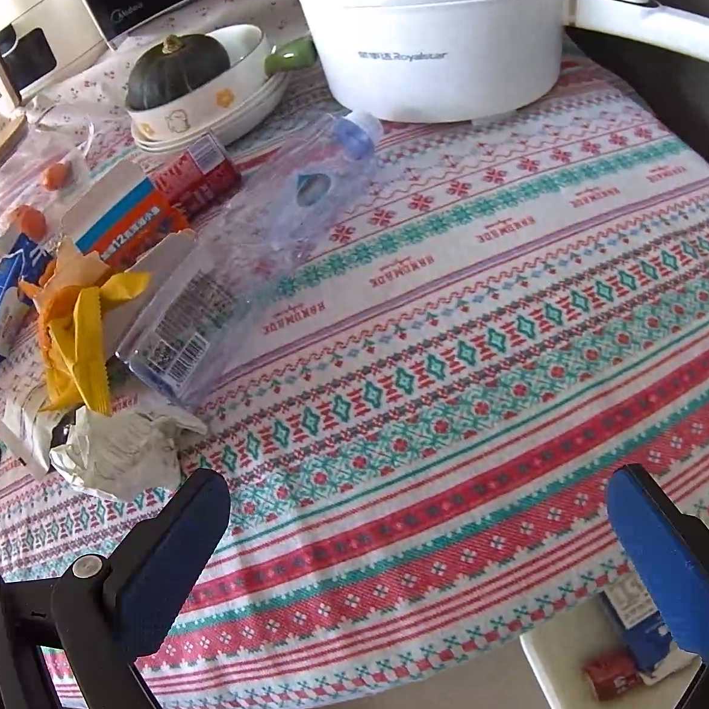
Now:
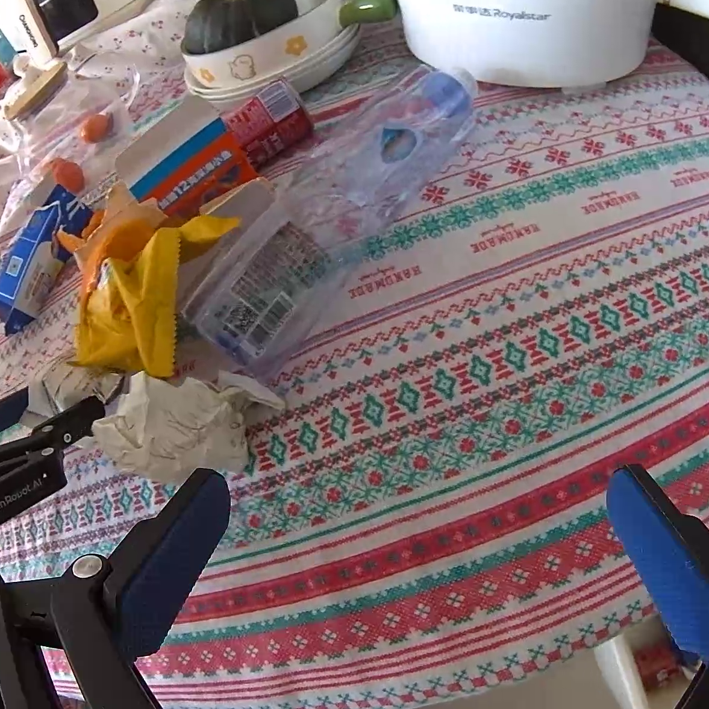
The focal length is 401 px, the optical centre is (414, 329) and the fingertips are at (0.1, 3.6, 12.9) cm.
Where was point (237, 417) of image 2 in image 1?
[168, 442]
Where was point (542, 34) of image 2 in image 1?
[444, 71]
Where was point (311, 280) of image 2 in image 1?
[222, 320]
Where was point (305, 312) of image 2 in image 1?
[220, 349]
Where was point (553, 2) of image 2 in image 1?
[452, 39]
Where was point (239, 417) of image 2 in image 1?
[170, 441]
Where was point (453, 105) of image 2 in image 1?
[359, 149]
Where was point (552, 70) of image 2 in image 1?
[457, 104]
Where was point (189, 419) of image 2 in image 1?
[125, 445]
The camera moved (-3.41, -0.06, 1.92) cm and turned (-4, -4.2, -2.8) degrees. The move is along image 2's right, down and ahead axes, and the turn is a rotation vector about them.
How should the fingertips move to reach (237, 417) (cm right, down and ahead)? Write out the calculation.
In image 1: (168, 442)
Lens distortion: too large to triangulate
Depth by eye ≈ 16.4 cm
Right of the camera ≈ -8.0 cm
Down from the camera ≈ 3.9 cm
From the fingertips = (right, down, depth) − fingertips = (-8.0, 3.9, 16.4) − (0.1, 3.6, 12.9) = (-8.1, 0.3, 3.5) cm
Between the fingers? no
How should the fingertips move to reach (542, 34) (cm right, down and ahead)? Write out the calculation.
In image 1: (444, 71)
Lens distortion: too large to triangulate
Depth by eye ≈ 18.3 cm
Right of the camera ≈ 7.6 cm
Down from the camera ≈ -17.7 cm
From the fingertips = (right, down, depth) − fingertips = (7.6, -17.7, 18.3) − (0.1, 3.6, 12.9) = (7.5, -21.3, 5.4) cm
Between the fingers? no
